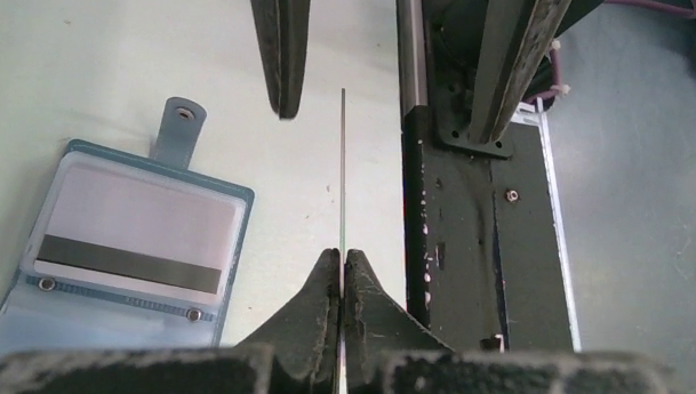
> Please tell me the depth of the spot at <516, 48> as seen from the camera.
A. 96 millimeters
B. 51 millimeters
C. 27 millimeters
A
> What is the distance between the camera and the spot at <236, 2>?
A. 341 millimeters
B. 2538 millimeters
C. 1300 millimeters
D. 666 millimeters
A
> In this image, which is closer: the spot at <460, 49> or the spot at <610, 119>?
A. the spot at <460, 49>
B. the spot at <610, 119>
A
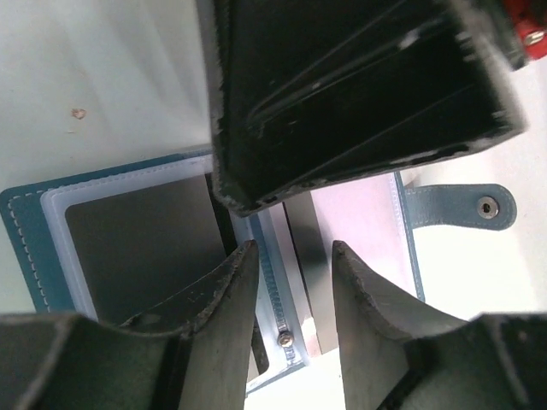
> Please tell me the depth of the spot at <327, 320> as seen from the camera.
A. 651 millimeters
B. 156 millimeters
C. 318 millimeters
D. 1329 millimeters
B
> What is the distance between the camera and the spot at <255, 187>?
A. 102 millimeters
B. 50 millimeters
C. 35 millimeters
D. 71 millimeters
A
> In this image, which is closer: the spot at <380, 129> or the spot at <424, 218>?
A. the spot at <424, 218>
B. the spot at <380, 129>
B
